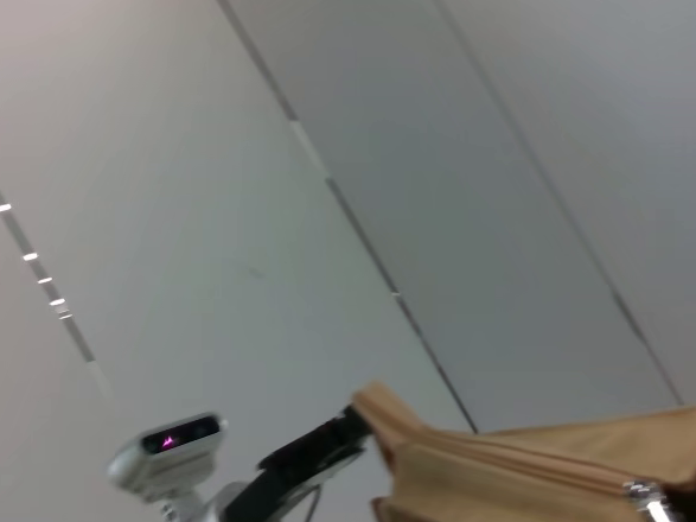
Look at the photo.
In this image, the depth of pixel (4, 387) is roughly 86.2 centimeters.
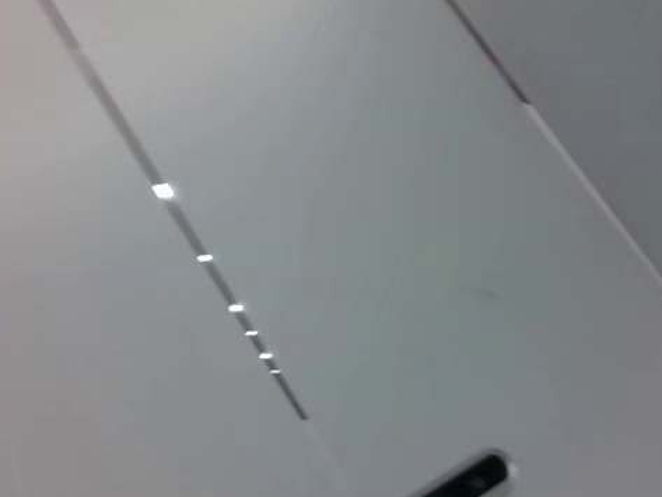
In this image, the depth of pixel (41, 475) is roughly 87.7 centimeters.
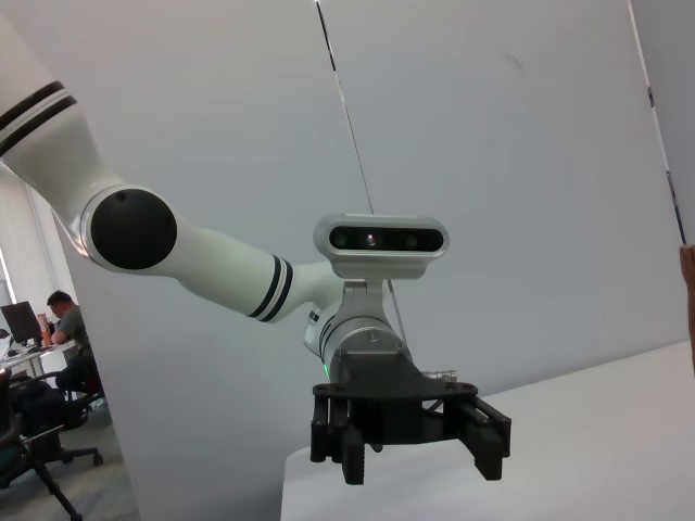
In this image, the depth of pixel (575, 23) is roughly 89.2 centimeters.
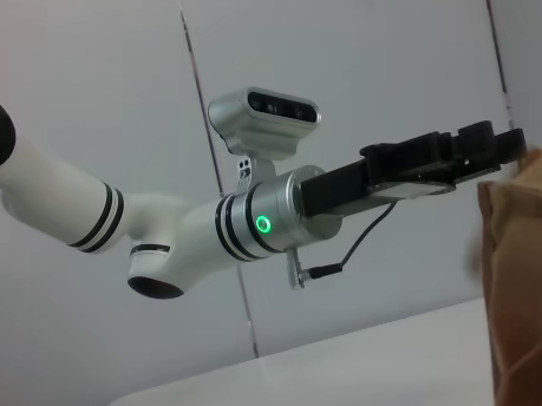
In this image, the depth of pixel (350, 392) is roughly 71.9 centimeters.
